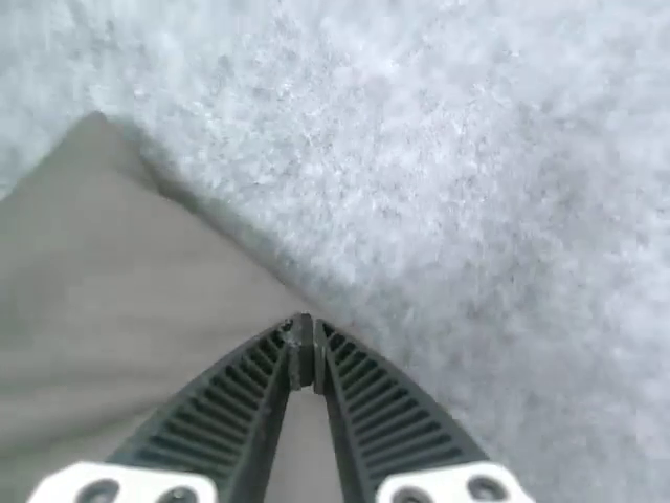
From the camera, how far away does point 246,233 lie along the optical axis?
16.4 cm

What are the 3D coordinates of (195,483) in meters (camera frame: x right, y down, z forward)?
(-0.023, 0.035, 0.072)

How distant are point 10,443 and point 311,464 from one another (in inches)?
3.53

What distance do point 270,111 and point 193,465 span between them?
0.391 feet

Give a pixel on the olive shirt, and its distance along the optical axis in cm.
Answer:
(116, 272), 14.1 cm

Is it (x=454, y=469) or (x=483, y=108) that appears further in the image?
(x=483, y=108)

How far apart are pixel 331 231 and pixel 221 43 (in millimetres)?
73

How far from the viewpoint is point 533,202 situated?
0.595 feet

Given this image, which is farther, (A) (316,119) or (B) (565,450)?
(B) (565,450)

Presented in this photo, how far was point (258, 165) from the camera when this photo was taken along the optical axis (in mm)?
163

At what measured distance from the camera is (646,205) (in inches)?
7.48

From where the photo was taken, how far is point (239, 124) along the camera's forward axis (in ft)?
0.53

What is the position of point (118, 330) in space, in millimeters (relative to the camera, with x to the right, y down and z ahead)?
(-68, 23, 141)

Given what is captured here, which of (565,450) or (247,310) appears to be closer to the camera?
(247,310)

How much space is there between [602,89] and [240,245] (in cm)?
15.2

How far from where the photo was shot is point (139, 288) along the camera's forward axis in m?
0.14

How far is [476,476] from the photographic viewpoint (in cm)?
7.5

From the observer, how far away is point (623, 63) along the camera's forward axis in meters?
0.19
